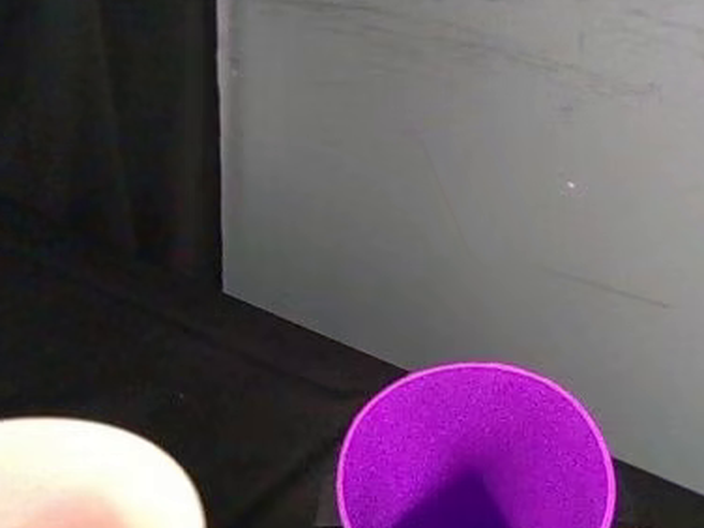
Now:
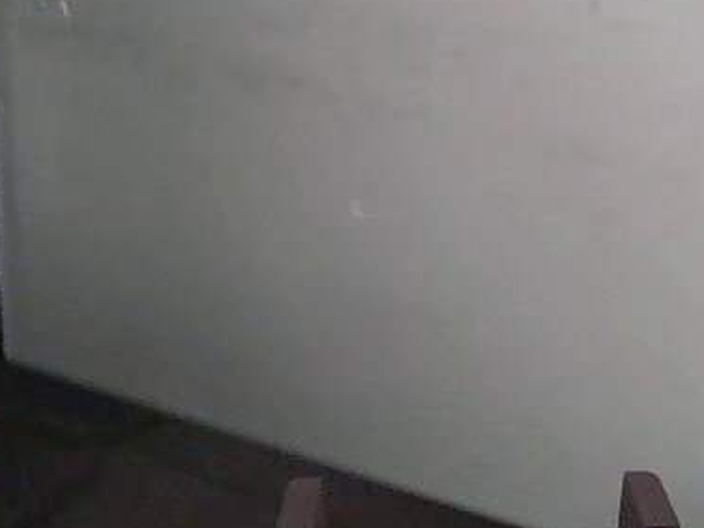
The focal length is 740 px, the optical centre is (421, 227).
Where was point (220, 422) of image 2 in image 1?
hidden
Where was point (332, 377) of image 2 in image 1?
[528, 349]
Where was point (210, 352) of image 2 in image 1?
[410, 314]
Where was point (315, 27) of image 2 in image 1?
[542, 3]
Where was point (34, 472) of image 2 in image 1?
[302, 414]
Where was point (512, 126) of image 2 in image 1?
out of view
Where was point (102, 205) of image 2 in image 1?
[319, 168]
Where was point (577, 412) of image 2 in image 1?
out of view
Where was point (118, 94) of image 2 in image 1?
[343, 64]
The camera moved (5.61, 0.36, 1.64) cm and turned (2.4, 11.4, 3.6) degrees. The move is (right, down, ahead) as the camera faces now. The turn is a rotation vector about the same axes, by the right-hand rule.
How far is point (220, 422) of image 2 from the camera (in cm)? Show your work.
Match in image 1: hidden, so can't triangulate
Estimated depth ≈ 79.5 cm
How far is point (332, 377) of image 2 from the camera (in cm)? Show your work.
Match in image 1: (528, 349)
Lens distortion: small
With the camera's turn undone = (528, 349) rotated by (-2.4, -11.4, -3.6) degrees = (389, 377)
Parallax in x = 389 - 332 = 57 px
Pixels from centre = 389 - 421 = -32 px
Depth = (focal length × move right - pixels from centre × move ahead) / parallax = (740 × 5.61 - (-32) × 1.64) / 57 = (4151.4 - (-52.48)) / 57 = 4203.88 / 57 = 73.8 cm
